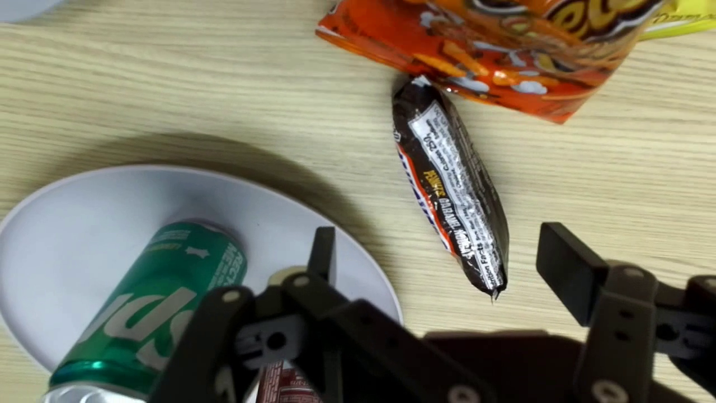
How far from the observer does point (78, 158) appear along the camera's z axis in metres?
0.219

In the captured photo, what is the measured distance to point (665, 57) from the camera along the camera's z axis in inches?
7.27

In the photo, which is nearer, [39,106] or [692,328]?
[692,328]

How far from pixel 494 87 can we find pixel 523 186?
3.26 inches

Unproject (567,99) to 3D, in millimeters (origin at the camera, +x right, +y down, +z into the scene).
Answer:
(78, -37, 156)

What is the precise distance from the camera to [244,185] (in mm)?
209

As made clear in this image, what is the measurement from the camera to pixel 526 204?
23.1cm

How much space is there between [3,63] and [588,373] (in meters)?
0.256

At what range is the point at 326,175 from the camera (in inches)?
8.75

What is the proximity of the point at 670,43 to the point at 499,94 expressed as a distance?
0.287ft

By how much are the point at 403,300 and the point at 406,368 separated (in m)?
0.206

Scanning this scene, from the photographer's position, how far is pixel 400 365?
0.076m

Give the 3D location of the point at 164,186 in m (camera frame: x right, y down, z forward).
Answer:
(-0.105, -0.005, 0.218)

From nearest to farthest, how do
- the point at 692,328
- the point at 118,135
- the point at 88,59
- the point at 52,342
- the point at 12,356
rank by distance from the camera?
the point at 692,328 < the point at 88,59 < the point at 118,135 < the point at 52,342 < the point at 12,356

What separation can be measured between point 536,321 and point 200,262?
22.6 centimetres

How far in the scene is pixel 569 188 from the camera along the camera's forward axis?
0.737ft

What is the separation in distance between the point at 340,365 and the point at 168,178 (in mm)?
162

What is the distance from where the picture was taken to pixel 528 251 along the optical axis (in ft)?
0.821

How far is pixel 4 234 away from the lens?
22.8cm

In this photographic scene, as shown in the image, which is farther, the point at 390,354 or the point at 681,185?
the point at 681,185

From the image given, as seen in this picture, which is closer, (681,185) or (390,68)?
(390,68)

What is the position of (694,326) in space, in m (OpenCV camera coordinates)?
(0.088, 0.034, 0.108)

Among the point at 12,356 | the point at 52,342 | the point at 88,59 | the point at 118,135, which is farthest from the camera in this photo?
the point at 12,356
